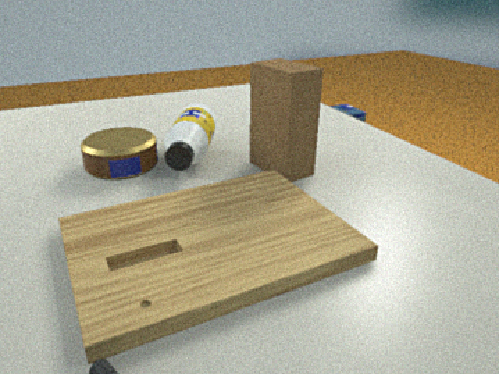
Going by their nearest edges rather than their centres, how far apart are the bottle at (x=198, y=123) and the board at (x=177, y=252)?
0.042 m.

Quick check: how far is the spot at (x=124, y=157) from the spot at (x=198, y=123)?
0.095 m.

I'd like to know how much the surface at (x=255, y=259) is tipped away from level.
0 degrees.

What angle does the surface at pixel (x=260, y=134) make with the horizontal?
90 degrees.

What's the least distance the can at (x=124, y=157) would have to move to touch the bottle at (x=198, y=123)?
0.009 m.

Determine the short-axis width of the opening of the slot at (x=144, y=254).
0.018 m.

